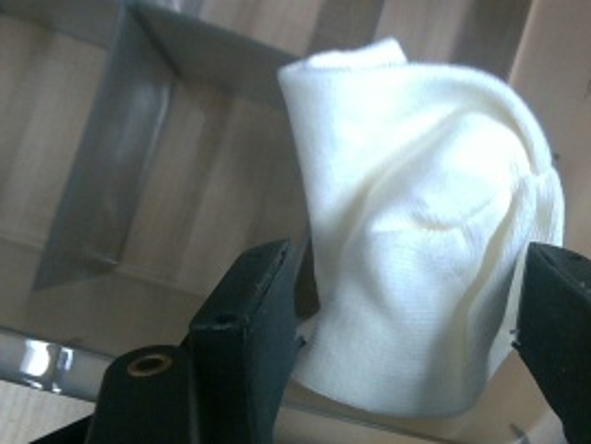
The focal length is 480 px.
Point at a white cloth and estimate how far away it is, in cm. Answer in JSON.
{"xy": [431, 181], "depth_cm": 8.8}
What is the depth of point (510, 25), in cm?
17.7
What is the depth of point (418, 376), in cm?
9.3
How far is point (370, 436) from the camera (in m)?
0.097
